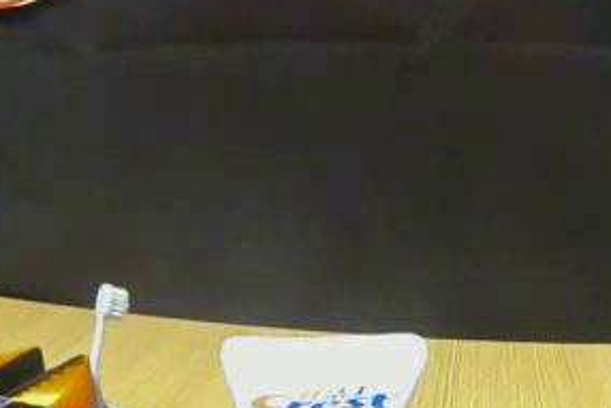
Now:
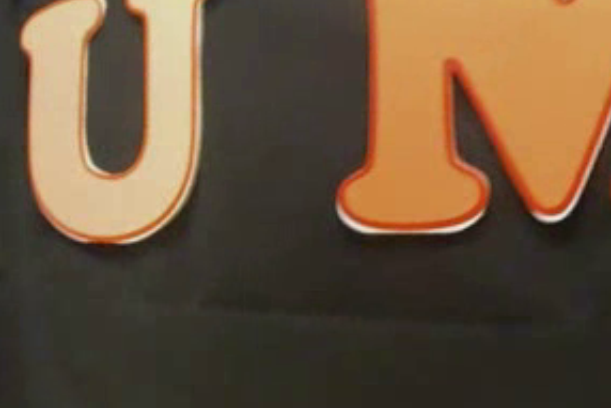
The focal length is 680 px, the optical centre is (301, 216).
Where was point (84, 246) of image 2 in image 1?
out of view
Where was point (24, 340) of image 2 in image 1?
out of view
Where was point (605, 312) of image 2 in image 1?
[453, 32]
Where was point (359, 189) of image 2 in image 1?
out of view
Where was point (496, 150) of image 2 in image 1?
out of view
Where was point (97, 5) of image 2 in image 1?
out of view
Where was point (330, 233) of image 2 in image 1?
out of view
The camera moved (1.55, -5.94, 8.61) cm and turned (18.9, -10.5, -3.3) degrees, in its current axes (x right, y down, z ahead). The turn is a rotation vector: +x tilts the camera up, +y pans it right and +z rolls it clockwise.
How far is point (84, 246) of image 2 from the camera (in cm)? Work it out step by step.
Same point in image 1: out of view, so can't triangulate
Depth by eye ≈ 69.0 cm
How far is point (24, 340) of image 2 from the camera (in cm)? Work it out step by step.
Same point in image 1: out of view, so can't triangulate
Depth by eye ≈ 73.5 cm
